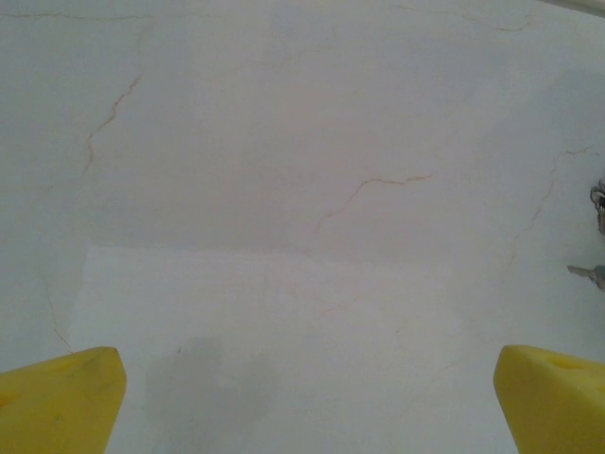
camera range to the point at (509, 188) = 36.7 centimetres.
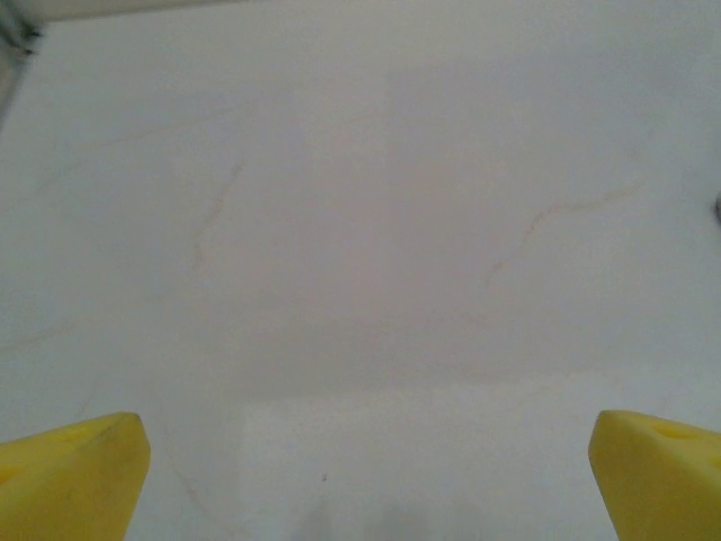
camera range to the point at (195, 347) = 24.9 centimetres.
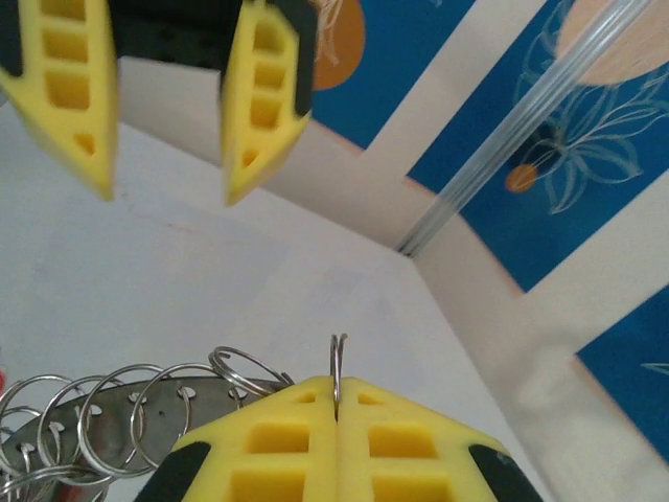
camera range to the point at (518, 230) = 72.8 centimetres.
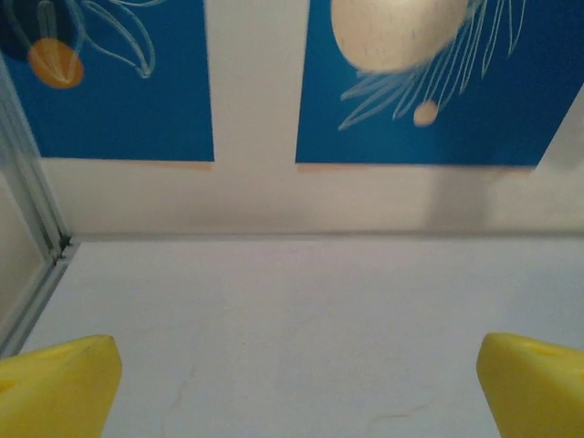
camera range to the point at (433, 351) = 45.3 centimetres.
